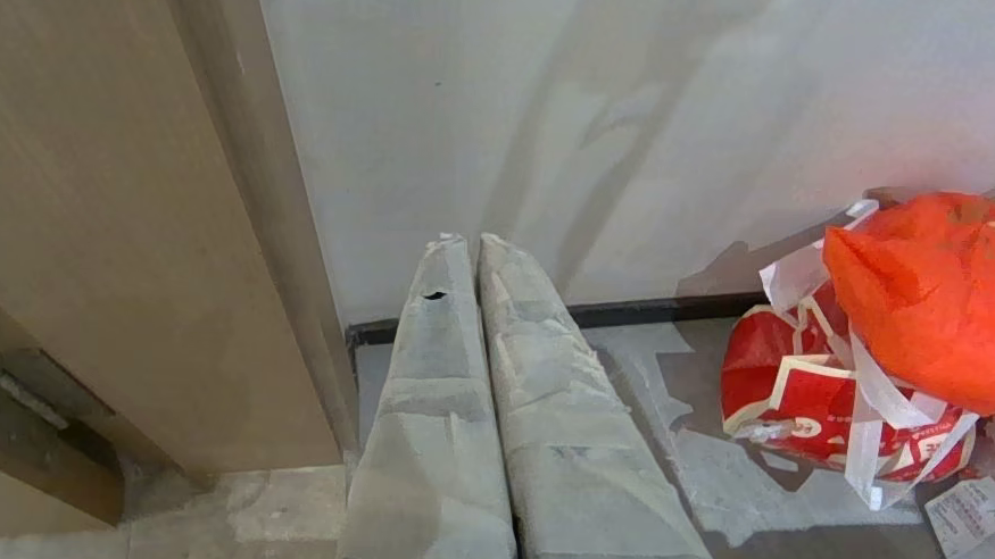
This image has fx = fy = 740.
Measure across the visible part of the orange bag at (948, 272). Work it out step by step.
Physical size ≈ 19.3 cm
Edge pixels: (940, 193), (962, 406)
Size in pixels = √((962 - 940)² + (406 - 193)²) = 214 px
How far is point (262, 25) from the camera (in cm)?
43.2
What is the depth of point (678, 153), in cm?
63.8
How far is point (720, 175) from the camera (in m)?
0.671
